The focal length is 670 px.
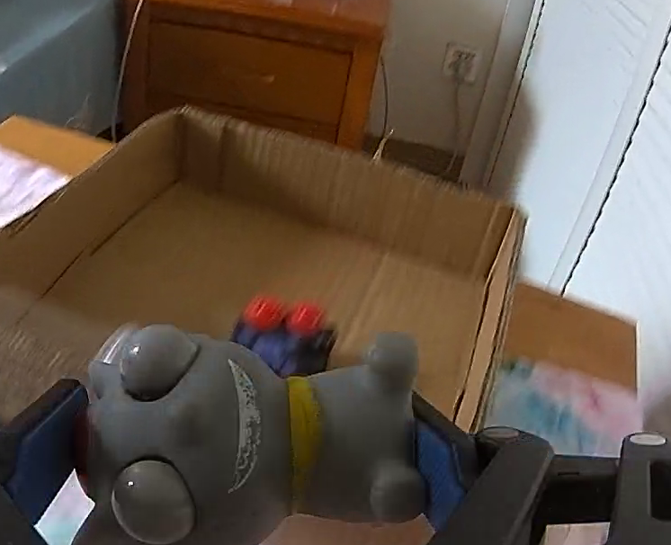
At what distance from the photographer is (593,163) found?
2.927ft

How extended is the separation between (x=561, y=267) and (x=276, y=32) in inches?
24.73

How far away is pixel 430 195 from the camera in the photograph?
0.441 metres

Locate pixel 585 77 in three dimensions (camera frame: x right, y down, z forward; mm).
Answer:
(413, -307, 1005)

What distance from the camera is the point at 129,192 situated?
431 millimetres

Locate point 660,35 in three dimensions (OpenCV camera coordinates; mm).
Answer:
(375, -258, 660)

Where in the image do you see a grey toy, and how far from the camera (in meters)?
[235,444], 0.109 meters

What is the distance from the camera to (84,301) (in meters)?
0.375

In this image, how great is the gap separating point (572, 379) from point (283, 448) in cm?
34.3

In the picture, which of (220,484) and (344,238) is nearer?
(220,484)

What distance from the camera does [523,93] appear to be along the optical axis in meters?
1.424

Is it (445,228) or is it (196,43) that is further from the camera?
(196,43)

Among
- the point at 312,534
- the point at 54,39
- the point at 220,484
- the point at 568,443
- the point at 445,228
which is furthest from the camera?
the point at 54,39

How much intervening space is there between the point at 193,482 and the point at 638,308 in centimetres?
63.4

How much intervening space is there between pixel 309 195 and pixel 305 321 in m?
0.144

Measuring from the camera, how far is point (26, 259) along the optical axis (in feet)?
1.116

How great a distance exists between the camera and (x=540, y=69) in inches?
51.17

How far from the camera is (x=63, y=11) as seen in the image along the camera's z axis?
3.340 feet
